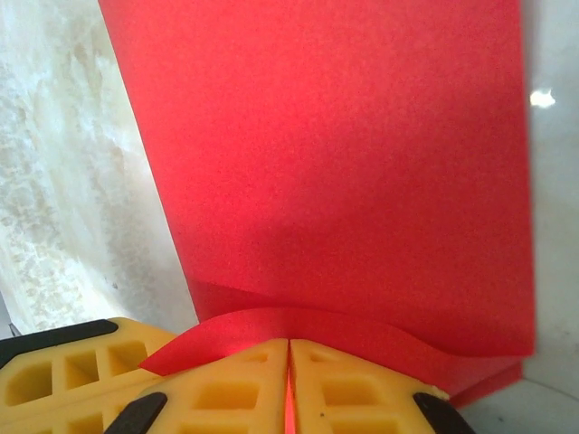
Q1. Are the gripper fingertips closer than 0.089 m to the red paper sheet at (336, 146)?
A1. Yes

